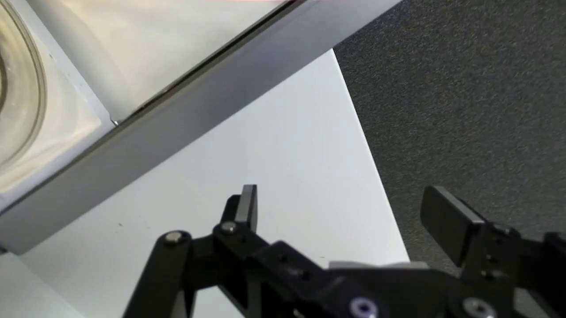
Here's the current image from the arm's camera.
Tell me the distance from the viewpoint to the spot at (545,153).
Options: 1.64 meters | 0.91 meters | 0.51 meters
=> 1.64 meters
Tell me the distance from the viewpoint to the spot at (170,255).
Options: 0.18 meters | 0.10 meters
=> 0.10 meters
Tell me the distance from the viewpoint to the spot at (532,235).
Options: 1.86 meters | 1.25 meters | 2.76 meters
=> 1.86 meters
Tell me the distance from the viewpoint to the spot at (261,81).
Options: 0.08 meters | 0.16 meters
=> 0.16 meters
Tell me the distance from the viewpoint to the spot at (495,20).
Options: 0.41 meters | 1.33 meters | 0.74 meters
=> 1.33 meters
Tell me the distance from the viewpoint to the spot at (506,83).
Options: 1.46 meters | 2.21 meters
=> 1.46 meters
